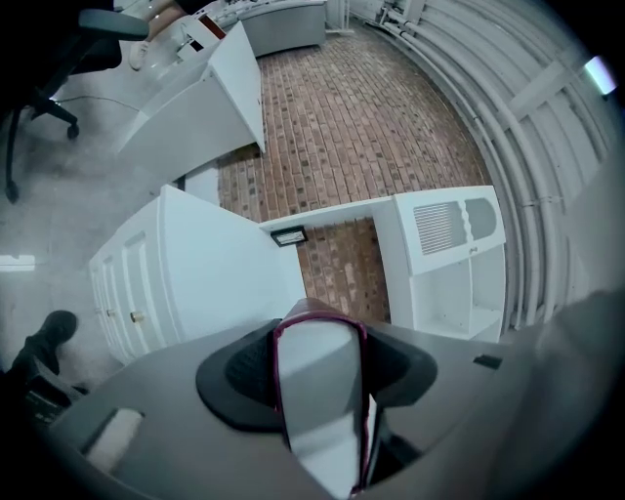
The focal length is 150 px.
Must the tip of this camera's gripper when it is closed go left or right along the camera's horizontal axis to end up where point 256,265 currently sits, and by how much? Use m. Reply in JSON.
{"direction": "left", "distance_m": 0.198}

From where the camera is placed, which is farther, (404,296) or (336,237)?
(336,237)

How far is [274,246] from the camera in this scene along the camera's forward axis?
68.4cm

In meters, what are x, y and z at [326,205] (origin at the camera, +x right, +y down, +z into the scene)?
(0.072, -0.251, 0.828)

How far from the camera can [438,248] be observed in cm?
47.2

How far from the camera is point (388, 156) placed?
81.1 cm

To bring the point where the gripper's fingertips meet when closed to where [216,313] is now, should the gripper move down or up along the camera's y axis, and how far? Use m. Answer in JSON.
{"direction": "down", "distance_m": 0.074}

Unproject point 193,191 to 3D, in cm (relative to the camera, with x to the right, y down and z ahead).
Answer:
(-86.2, -41.1, 84.9)

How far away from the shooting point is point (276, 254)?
687 mm

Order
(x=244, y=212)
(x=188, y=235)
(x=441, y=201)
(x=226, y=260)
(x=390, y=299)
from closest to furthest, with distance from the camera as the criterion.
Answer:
(x=188, y=235), (x=226, y=260), (x=441, y=201), (x=390, y=299), (x=244, y=212)

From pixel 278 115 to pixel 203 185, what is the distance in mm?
753

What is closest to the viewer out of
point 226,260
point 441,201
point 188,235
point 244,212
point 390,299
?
point 188,235

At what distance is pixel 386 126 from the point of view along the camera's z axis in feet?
2.68

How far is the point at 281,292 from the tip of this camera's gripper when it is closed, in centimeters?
56.9

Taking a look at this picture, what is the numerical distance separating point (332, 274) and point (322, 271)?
0.188 ft

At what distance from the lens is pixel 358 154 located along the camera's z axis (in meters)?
0.82

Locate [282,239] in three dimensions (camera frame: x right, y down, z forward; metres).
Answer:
(-0.150, -0.045, 0.695)

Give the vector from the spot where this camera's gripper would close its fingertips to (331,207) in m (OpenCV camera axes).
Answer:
(0.054, -0.202, 0.403)

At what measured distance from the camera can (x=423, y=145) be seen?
796mm

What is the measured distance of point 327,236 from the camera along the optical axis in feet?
2.71

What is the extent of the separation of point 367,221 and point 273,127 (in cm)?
93.2

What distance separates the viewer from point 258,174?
86.1 cm

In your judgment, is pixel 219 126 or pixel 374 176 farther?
pixel 374 176

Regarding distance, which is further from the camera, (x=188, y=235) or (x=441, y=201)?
(x=441, y=201)

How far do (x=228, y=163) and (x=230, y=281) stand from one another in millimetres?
977

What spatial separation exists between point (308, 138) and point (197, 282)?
3.379ft

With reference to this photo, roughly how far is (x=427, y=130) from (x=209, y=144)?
59.28 inches
